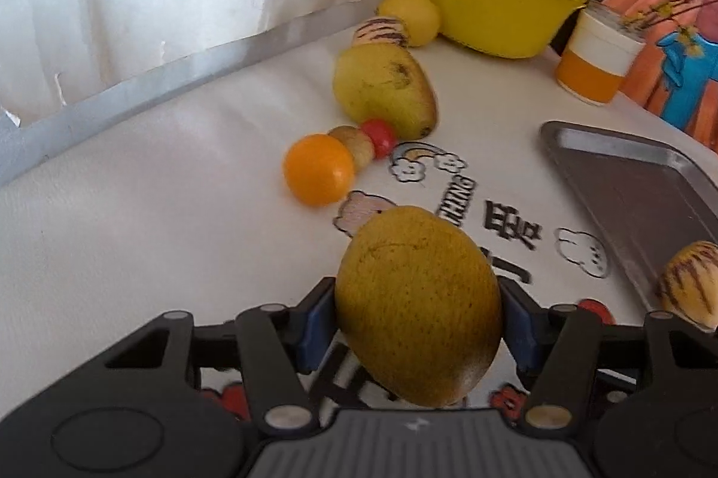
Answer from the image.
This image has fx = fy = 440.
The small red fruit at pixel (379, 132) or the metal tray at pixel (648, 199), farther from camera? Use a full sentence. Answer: Checking the small red fruit at pixel (379, 132) against the metal tray at pixel (648, 199), the farther from the camera turns out to be the metal tray.
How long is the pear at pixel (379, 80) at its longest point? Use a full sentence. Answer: In the real world, the longest dimension of the pear at pixel (379, 80) is about 2.6 in.
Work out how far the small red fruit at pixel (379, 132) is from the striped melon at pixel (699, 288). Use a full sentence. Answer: The distance of the small red fruit at pixel (379, 132) from the striped melon at pixel (699, 288) is about 7.8 in.
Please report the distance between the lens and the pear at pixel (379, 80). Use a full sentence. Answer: The distance from the camera to the pear at pixel (379, 80) is 9.9 in.
